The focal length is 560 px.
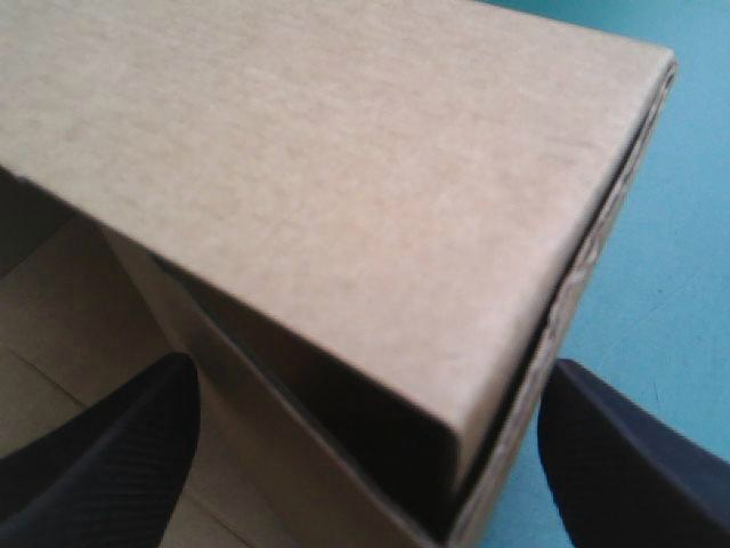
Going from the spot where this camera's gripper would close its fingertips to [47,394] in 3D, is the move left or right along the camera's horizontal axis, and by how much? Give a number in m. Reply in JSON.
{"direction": "left", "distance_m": 0.155}

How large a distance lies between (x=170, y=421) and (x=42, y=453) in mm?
28

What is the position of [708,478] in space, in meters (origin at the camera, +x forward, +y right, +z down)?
(0.076, 0.046, 0.031)

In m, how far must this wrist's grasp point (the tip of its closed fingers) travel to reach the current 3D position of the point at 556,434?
0.038

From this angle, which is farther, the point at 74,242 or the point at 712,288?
the point at 74,242

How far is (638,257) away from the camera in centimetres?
29.1

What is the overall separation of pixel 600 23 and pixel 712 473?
0.396 metres

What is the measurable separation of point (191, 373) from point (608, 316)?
0.220 m

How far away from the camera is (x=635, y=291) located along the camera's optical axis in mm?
280

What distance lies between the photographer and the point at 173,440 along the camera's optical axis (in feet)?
0.353

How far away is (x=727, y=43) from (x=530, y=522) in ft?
1.105

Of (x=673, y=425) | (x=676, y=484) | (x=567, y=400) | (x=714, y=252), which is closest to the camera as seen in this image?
(x=676, y=484)

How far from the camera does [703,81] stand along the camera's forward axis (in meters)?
0.360

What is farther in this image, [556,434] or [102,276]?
[102,276]

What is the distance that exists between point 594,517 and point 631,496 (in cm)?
1.5

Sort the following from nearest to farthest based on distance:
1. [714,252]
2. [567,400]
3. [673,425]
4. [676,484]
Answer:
[676,484]
[567,400]
[673,425]
[714,252]

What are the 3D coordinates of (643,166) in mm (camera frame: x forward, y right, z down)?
(325, 160, -47)

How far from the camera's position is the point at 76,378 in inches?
11.04

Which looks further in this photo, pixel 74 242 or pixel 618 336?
pixel 74 242

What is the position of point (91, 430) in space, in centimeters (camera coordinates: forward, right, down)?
(8.6, -4.1, 2.8)

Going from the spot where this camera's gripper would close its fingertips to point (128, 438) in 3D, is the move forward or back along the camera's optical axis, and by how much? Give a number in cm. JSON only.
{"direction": "back", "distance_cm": 3.3}

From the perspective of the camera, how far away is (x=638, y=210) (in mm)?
308

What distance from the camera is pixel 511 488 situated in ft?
0.768

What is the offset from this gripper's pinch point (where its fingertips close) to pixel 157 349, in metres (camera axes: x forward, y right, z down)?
(0.164, -0.105, 0.019)

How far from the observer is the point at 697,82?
360 mm

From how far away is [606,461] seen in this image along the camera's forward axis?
9.3cm

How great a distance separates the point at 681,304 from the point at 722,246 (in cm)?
4.4
